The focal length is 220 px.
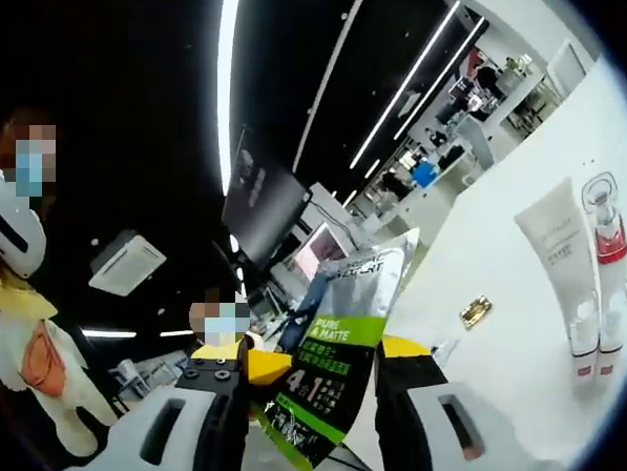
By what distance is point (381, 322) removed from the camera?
102 mm

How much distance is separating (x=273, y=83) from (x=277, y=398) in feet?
9.349

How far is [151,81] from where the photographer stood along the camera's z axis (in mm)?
1136

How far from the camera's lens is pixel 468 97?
3.122m

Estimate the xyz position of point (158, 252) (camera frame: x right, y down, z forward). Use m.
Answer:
(-2.072, 0.217, 2.448)

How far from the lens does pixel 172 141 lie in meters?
1.819

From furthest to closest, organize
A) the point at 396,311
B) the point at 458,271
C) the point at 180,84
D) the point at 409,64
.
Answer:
the point at 409,64, the point at 180,84, the point at 396,311, the point at 458,271

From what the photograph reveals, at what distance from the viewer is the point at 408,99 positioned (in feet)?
15.057

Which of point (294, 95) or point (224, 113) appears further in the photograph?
point (294, 95)

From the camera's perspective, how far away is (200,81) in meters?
1.509

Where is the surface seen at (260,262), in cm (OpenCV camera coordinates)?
(-25.1, 12.8, 104.3)

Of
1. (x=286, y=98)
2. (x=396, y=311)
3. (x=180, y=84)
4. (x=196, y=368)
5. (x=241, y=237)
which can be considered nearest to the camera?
(x=196, y=368)

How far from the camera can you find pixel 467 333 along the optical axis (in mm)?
289

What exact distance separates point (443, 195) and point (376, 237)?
1.639 m

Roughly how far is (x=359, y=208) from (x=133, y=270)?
16.054ft

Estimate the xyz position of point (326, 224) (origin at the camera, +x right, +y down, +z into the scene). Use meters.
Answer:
(0.045, -0.040, 0.797)

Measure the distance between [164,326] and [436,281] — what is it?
560.6cm

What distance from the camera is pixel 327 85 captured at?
281.7cm

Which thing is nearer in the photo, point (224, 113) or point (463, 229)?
point (463, 229)

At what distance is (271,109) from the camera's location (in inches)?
100.28

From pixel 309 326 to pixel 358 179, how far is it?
5.833 metres

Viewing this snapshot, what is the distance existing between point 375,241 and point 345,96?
2609 millimetres
